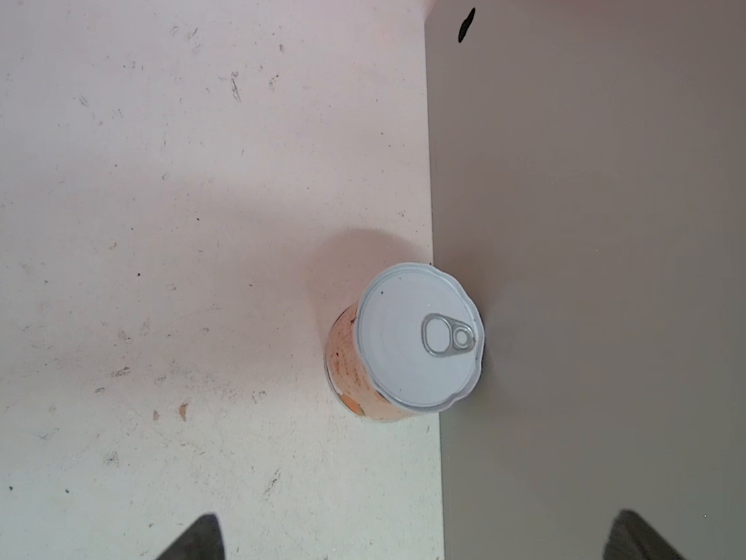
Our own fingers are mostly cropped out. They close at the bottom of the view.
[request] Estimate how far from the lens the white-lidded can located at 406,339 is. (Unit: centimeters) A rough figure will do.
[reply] around 23 centimetres
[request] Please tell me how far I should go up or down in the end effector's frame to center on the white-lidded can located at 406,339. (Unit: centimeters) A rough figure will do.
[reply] 4 centimetres down
